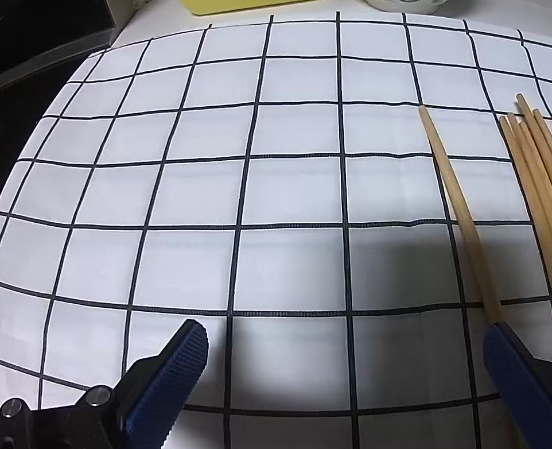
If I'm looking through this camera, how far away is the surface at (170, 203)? The camera is 0.166 meters from the surface at (170, 203).
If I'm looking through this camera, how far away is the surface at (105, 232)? The camera is 0.163 meters from the surface at (105, 232).
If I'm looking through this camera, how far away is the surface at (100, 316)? The camera is 0.142 meters from the surface at (100, 316).
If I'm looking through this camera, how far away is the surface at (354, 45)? The camera is 0.202 meters from the surface at (354, 45).
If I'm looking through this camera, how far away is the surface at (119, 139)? The camera is 0.192 meters from the surface at (119, 139).
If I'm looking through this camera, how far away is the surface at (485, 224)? The camera is 0.139 meters from the surface at (485, 224).
